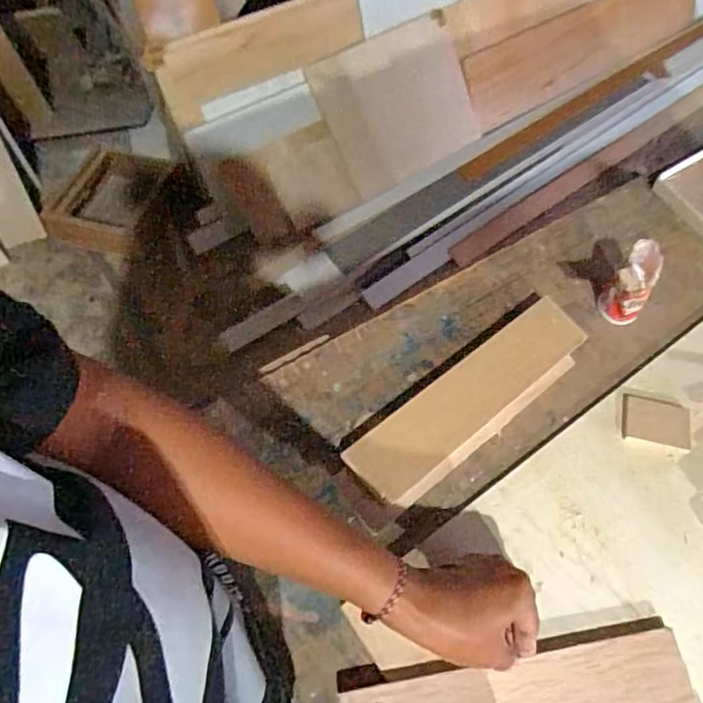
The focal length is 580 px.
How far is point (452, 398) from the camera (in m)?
0.490
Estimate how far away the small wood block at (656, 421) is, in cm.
50.9
